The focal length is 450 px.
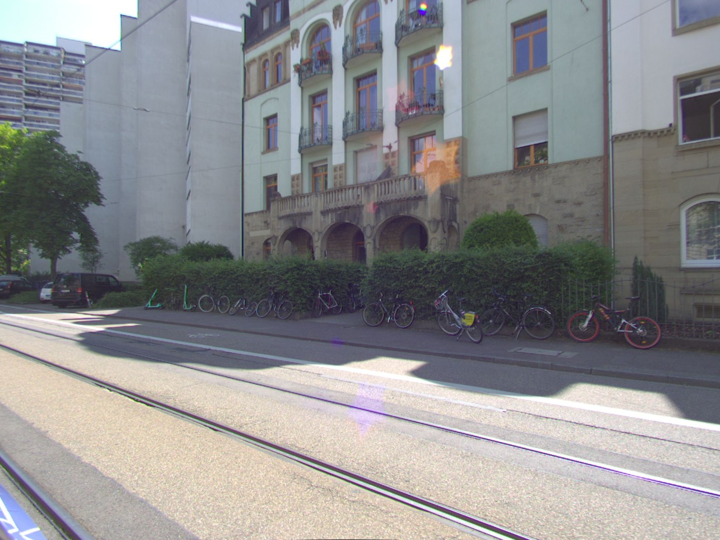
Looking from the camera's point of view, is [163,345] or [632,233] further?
[632,233]

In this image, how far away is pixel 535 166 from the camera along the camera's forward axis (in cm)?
1632

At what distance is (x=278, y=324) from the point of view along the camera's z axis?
14626 millimetres

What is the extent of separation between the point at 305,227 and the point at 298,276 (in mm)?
5943

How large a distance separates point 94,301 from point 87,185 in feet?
35.4

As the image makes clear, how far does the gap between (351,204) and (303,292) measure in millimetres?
5286

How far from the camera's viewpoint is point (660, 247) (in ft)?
45.9

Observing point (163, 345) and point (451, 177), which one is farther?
point (451, 177)

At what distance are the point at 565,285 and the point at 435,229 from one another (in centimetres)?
691

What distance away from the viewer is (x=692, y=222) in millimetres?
14021

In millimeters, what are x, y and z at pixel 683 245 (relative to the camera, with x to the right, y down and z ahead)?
(9793, -722, 13824)

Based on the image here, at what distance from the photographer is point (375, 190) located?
18.4m

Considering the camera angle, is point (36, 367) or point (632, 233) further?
point (632, 233)

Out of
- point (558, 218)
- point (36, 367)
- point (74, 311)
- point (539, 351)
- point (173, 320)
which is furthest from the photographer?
point (74, 311)

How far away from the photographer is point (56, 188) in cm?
3033

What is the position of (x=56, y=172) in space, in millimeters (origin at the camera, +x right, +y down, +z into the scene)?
(-23678, -7423, 34517)

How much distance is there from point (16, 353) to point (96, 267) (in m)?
42.9

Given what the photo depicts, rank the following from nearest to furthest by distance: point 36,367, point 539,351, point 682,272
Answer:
point 36,367
point 539,351
point 682,272

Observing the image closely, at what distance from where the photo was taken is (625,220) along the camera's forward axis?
14.3 metres

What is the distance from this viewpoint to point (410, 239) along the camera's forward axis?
2020cm

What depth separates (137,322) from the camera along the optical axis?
17.4m

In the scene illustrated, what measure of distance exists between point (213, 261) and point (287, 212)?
4414 millimetres

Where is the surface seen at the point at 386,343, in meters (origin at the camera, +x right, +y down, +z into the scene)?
(0.62, 1.63, 10.30)
